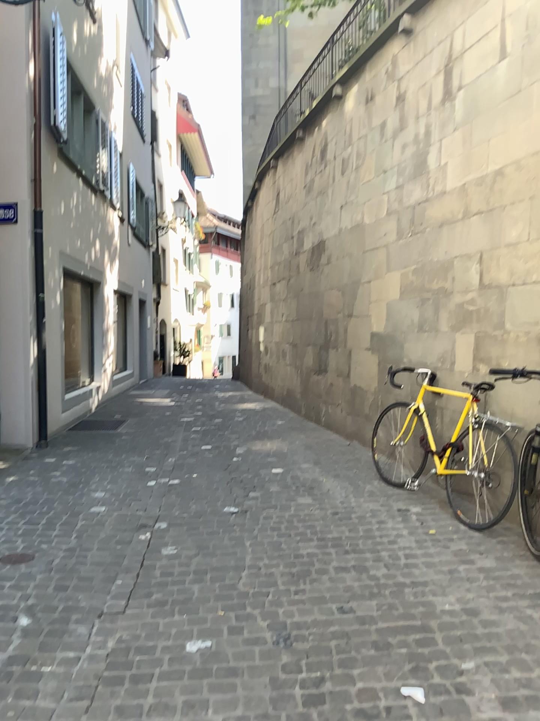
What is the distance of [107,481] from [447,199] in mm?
3585

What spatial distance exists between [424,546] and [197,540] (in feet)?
4.49

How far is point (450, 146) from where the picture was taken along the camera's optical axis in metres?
4.76

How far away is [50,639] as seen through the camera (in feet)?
8.30

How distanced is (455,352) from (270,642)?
109 inches

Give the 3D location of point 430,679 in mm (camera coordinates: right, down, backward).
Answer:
(590, 1185, -2223)

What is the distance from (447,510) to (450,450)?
1.33ft

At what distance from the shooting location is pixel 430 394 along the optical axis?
468 centimetres

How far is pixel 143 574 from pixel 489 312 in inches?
109

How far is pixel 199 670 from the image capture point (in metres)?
2.32

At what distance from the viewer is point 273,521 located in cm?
403

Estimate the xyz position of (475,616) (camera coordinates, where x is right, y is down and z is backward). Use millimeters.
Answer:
(911, 1151, -2676)

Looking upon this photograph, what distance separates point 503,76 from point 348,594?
11.6 feet

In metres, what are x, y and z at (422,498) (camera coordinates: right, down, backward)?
(1.10, 1.02, -4.38)

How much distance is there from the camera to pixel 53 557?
3.38 m

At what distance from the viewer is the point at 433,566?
127 inches

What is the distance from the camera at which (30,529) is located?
380cm

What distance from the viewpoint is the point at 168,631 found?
2613 mm
